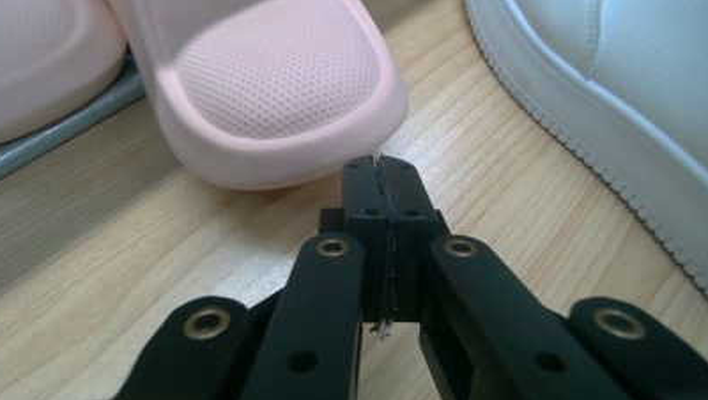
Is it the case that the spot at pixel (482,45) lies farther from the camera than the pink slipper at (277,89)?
Yes

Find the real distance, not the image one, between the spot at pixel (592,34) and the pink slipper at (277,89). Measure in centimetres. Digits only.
12.5

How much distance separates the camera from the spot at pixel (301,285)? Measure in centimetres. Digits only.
6.4

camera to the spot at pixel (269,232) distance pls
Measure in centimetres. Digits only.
14.9

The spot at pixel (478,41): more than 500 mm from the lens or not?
No

